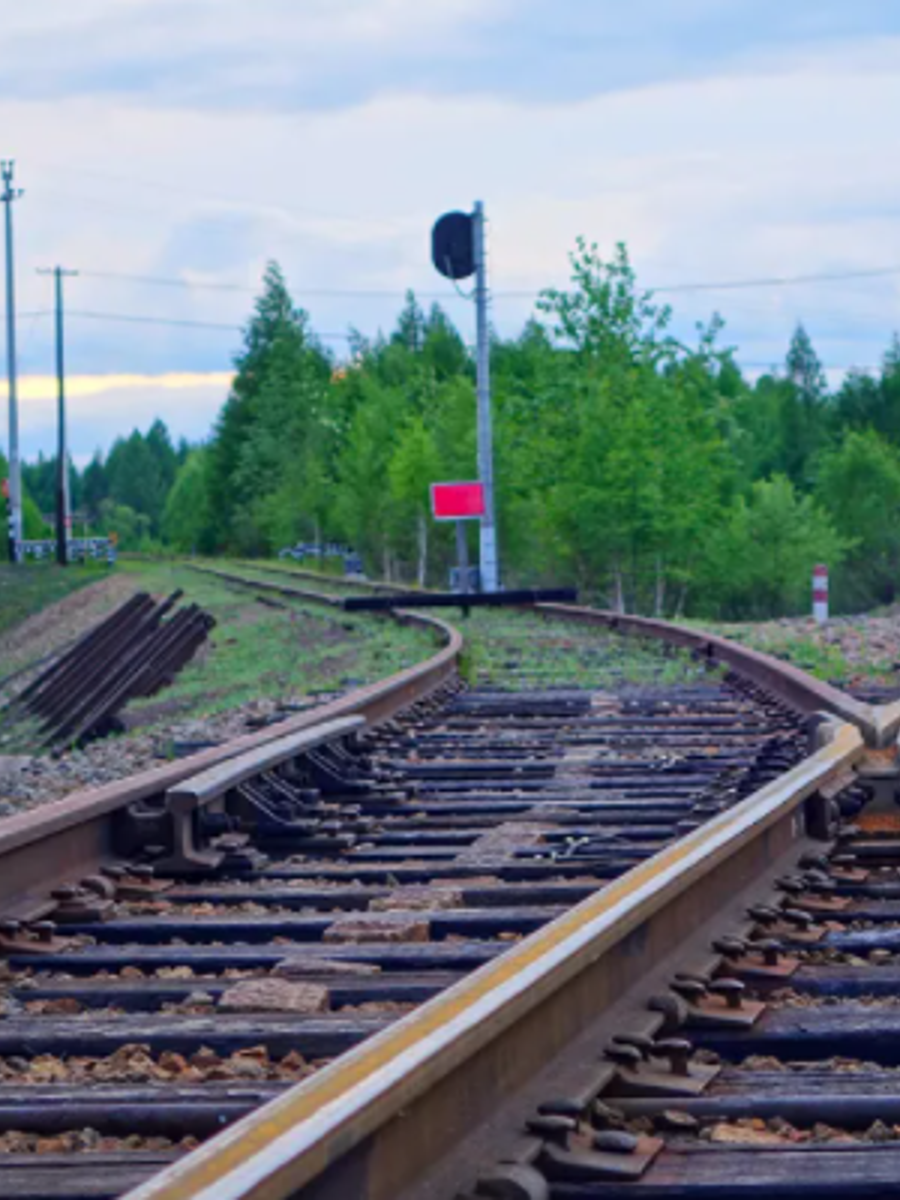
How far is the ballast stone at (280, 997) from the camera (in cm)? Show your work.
Edge pixels: (220, 994), (330, 996)
Actual size: about 22.8 cm
Size in the image = sqrt((330 - 220)^2 + (996 - 994)^2) = 110 px
Focal length: about 2080 px
Distance = focal length * actual size / size in the image = 2080 * 22.8 / 110 = 431.1 cm
